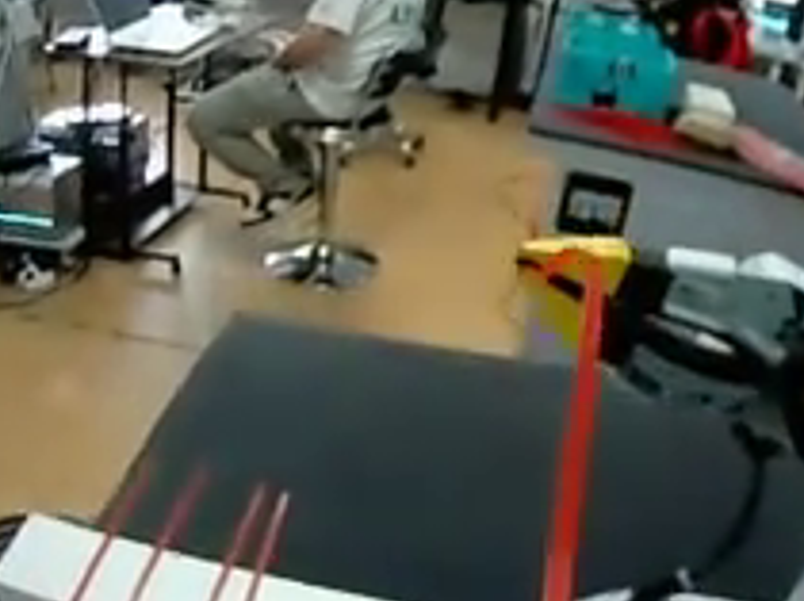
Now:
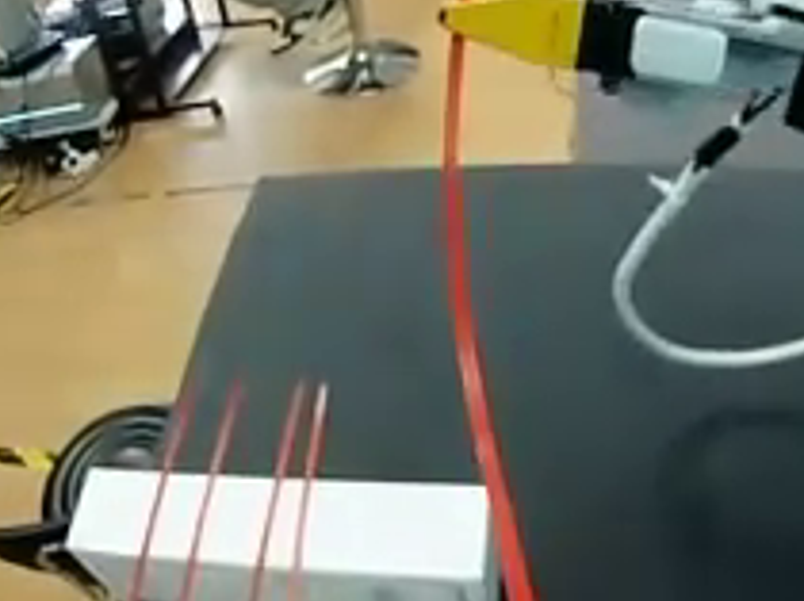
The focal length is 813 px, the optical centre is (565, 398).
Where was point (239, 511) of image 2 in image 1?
[181, 588]
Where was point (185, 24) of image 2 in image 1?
[163, 178]
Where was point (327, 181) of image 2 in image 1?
[297, 330]
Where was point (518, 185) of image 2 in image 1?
[482, 372]
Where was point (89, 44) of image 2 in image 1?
[75, 165]
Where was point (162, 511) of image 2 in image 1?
[100, 570]
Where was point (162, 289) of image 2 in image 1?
[89, 423]
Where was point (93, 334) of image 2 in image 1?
[12, 447]
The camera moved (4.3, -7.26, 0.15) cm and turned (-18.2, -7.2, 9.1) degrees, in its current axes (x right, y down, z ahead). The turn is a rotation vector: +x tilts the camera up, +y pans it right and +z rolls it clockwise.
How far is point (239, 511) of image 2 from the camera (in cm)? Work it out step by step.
In image 1: (181, 588)
Lens distortion: too large to triangulate
Depth by eye ≈ 47.1 cm
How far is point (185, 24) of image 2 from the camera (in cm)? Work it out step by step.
In image 1: (163, 178)
Lens distortion: too large to triangulate
Depth by eye ≈ 259.4 cm
